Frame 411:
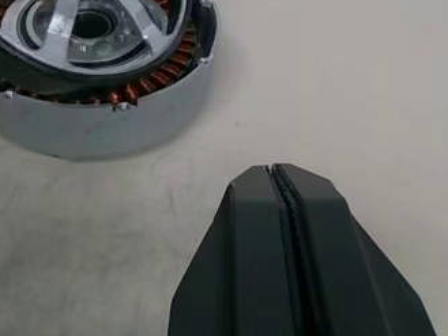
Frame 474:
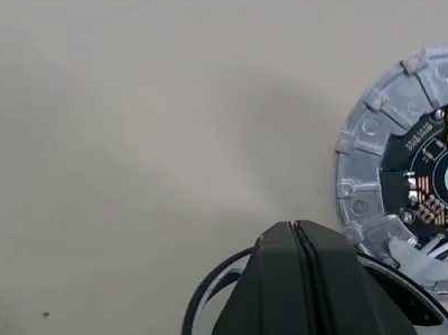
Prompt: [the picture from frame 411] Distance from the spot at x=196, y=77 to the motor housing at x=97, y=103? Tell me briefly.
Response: My estimate is 3.5 cm.

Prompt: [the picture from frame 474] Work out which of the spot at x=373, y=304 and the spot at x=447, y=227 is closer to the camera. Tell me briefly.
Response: It looks like the spot at x=373, y=304 is nearer.

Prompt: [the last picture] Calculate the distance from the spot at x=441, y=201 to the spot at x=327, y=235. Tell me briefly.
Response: The distance is about 9.0 cm.

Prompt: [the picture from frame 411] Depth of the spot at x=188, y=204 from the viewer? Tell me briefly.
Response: 17.9 cm.

